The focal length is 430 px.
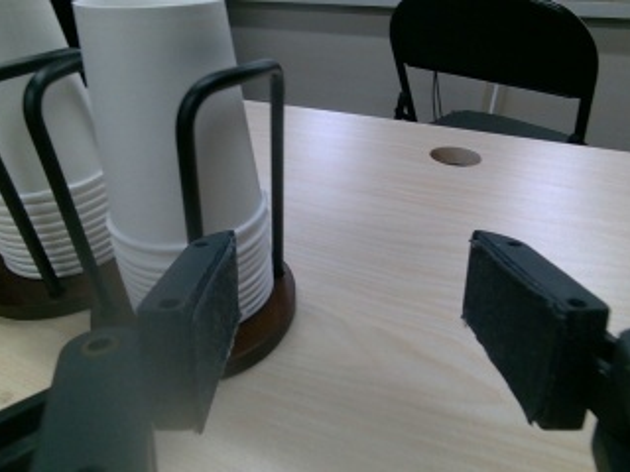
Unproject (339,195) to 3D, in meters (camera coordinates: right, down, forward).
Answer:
(0.020, -0.033, 0.351)

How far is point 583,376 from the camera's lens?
0.233 feet

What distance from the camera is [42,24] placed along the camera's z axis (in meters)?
0.199

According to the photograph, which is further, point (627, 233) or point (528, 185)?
point (528, 185)

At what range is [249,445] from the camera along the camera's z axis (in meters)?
0.172

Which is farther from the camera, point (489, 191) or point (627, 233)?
point (489, 191)

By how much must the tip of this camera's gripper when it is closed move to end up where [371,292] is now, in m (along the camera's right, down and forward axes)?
(0.024, 0.027, 0.139)

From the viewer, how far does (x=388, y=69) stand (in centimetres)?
150.7

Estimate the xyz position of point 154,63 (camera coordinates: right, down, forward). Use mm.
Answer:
(-55, -59, 145)

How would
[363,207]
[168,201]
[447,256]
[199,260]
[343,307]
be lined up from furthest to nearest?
[363,207] → [447,256] → [343,307] → [168,201] → [199,260]

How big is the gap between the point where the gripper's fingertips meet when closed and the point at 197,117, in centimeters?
8.5

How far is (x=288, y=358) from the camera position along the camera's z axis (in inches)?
8.25

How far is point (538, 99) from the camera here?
4.491 feet

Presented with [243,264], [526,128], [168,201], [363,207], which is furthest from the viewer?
[526,128]

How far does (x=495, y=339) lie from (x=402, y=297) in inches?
6.21

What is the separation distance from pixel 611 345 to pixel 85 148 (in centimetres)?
24.3

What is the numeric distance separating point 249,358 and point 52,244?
5.02 inches

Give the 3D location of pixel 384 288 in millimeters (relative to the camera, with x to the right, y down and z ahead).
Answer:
(41, 31, 254)

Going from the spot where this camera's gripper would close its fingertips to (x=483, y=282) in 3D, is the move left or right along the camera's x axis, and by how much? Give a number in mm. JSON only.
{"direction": "right", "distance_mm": 28}

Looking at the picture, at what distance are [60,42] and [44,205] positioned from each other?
0.082 metres

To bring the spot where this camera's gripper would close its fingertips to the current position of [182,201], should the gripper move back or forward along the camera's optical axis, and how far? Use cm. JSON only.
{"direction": "forward", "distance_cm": 5.8}

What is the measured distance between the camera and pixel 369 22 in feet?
4.764

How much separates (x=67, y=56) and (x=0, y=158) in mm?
57

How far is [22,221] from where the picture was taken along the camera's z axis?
20.4cm

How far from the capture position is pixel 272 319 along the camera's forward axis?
0.705ft

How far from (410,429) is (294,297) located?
89mm

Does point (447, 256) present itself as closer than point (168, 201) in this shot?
No
